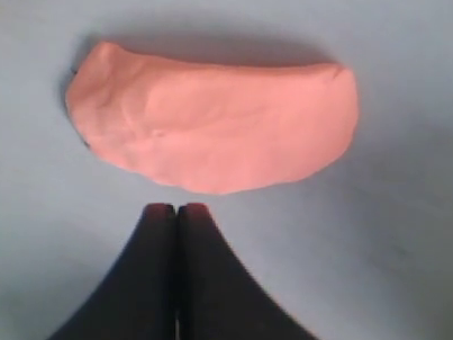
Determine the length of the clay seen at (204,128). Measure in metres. around 0.089 m
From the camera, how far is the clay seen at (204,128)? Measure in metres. around 0.169 m
